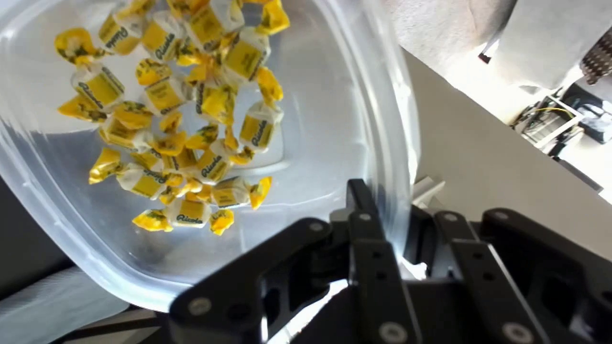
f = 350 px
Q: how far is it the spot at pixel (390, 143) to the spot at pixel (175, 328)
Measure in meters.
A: 0.092 m.
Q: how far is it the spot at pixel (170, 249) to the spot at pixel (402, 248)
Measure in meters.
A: 0.152 m.
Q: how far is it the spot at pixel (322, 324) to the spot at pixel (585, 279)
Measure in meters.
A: 0.073 m.
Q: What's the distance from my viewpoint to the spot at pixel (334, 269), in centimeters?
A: 12.4 cm.
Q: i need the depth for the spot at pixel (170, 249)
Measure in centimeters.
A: 22.3 cm.
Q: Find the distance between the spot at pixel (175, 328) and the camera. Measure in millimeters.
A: 78 mm.
